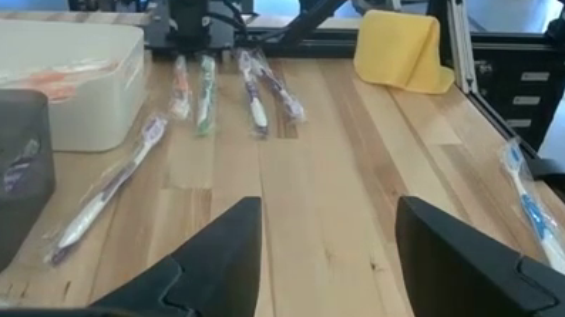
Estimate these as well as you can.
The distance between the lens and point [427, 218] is 0.092 m.
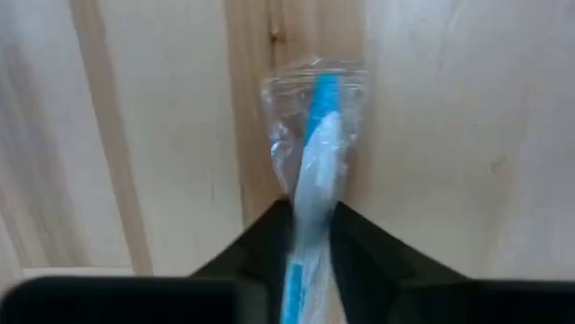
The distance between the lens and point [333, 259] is 0.095 m.
